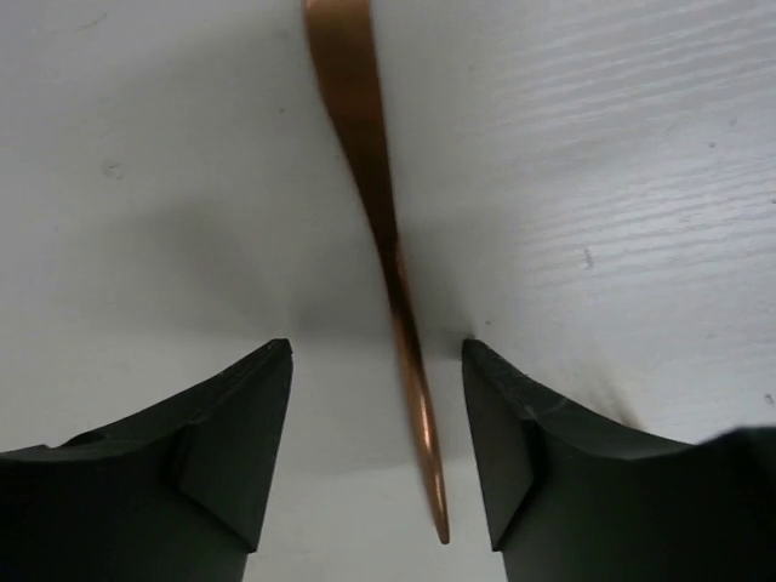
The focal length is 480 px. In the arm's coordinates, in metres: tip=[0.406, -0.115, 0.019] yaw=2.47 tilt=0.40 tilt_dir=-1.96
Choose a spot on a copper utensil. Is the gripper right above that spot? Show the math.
Copper utensil: pixel (388, 243)
Going straight down, the gripper lands at: (374, 344)
Offset right in the picture ≈ 0.005 m
Offset up in the picture ≈ 0.036 m
Picture right, in the arm's axes = (cos(yaw), sin(yaw)) = (cos(2.47), sin(2.47)) = (-0.783, 0.622)
Picture up, in the arm's axes = (-sin(yaw), cos(yaw)) = (-0.622, -0.783)
Move = offset right × picture right + offset up × picture up = 0.005 × (-0.783, 0.622) + 0.036 × (-0.622, -0.783) = (-0.026, -0.025) m
Target = tip + move = (0.406, -0.115) + (-0.026, -0.025) = (0.380, -0.140) m
Distance to move = √((-0.026)² + (-0.025)²) = 0.036 m
Lined up (within 0.02 m)? 0.036 ≥ 0.02, so no
